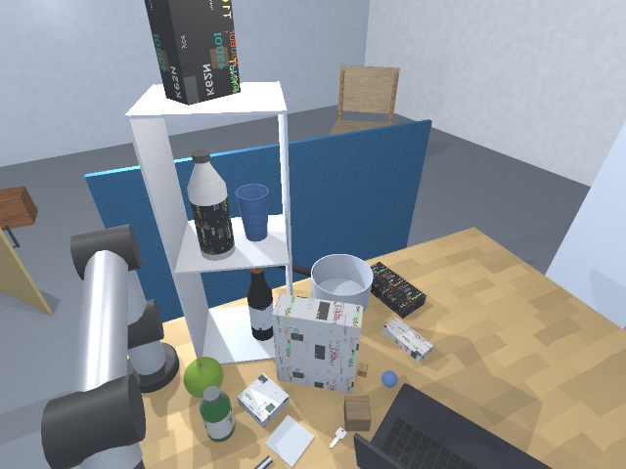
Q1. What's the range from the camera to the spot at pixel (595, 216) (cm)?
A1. 148.3

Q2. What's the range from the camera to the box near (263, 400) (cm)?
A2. 75.1

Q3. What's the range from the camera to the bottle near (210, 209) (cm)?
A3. 63.2

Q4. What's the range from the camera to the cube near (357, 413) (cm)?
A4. 70.8

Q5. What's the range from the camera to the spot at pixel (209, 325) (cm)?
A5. 93.8

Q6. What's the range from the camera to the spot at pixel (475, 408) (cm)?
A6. 76.8

